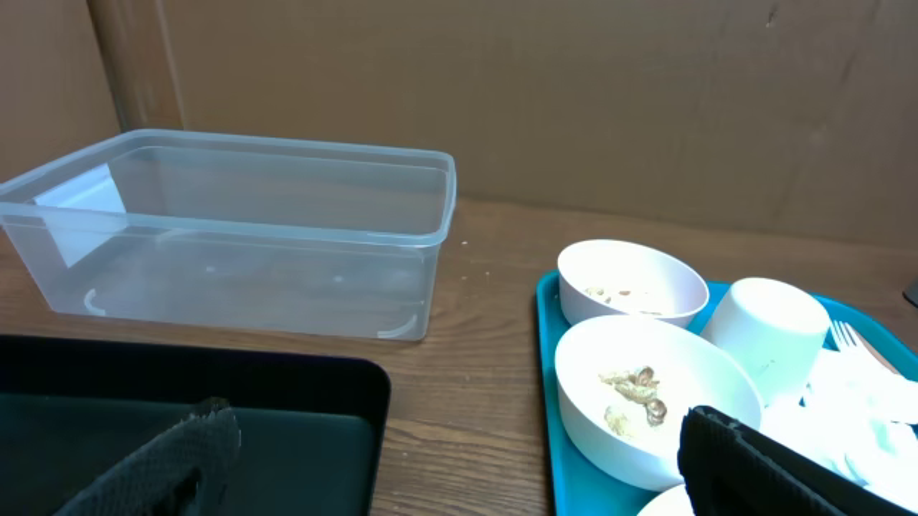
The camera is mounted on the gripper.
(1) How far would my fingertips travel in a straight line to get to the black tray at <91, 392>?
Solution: Estimated at 30.7 cm.
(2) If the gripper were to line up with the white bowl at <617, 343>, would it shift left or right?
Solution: Going by the photo, right.
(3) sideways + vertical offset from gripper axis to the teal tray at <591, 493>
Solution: To center the teal tray at <591, 493> on the tool axis, the gripper moves 7.5 cm right and 16.2 cm down.
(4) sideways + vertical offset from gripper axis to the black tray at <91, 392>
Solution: Aligning the claw with the black tray at <91, 392> in the end effector's frame takes 23.3 cm left and 13.1 cm down.
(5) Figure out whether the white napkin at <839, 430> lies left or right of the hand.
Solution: It's right for the white napkin at <839, 430>.
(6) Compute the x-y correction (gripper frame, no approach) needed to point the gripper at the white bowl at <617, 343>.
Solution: Move the gripper 10.8 cm right and 12.0 cm down.
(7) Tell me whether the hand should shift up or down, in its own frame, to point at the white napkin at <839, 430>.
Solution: The gripper should go down.
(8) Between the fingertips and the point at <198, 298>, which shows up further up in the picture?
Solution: The point at <198, 298> is further up in the picture.
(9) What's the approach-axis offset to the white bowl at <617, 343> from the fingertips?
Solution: I'd say 19.1 cm.
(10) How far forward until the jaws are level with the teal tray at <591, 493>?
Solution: It's 10.6 cm.
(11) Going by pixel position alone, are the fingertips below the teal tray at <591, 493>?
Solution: No.
